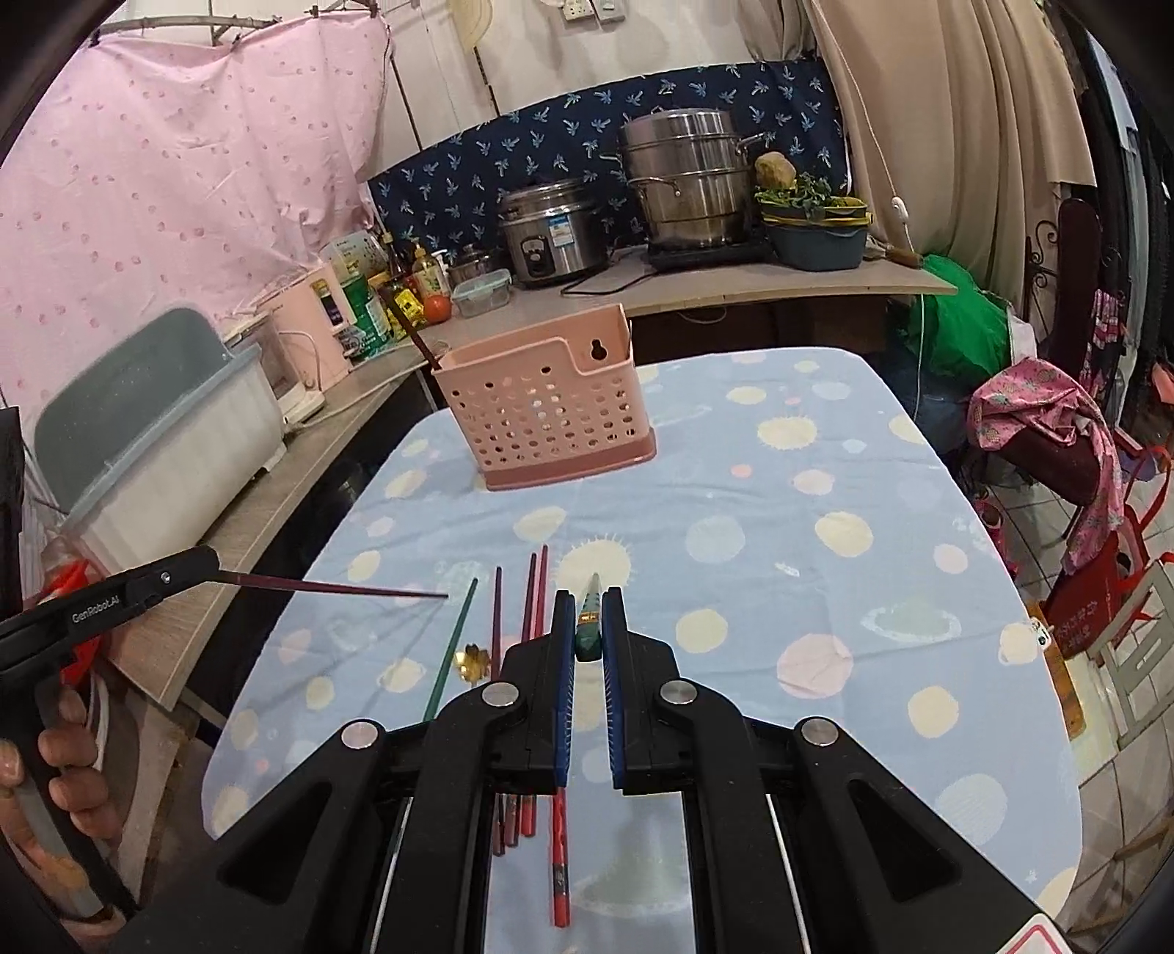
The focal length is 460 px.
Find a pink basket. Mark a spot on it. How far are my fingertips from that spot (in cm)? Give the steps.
Where the fingertips would meet: at (593, 619), depth ≈ 12.9 cm
Pink basket: at (548, 402), depth ≈ 41.5 cm
Forward = object depth - fingertip depth = 41.5 - 12.9 = 28.6 cm
Right of the fingertips ≈ -4.0 cm
Down from the fingertips ≈ -12.0 cm
Total distance = √(forward² + right² + down²) = √(28.6² + (-4.0)² + (-12.0)²) = 31.3 cm
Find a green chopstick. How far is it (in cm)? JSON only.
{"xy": [446, 664], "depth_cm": 31.8}
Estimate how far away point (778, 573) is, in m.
0.30
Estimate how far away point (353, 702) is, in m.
0.31
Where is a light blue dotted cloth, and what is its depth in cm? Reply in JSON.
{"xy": [813, 568], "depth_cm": 29.6}
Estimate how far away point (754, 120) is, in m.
0.88
